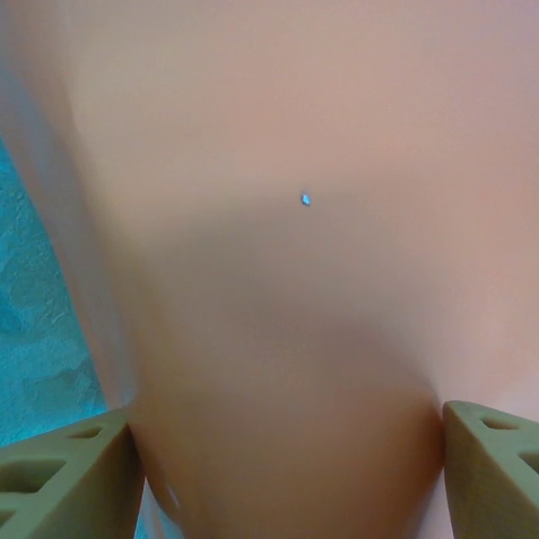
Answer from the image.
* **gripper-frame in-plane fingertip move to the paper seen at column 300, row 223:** right 3 millimetres, up 38 millimetres
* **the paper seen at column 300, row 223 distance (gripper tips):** 44 millimetres
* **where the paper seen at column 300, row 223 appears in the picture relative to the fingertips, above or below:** above
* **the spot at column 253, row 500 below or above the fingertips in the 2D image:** below
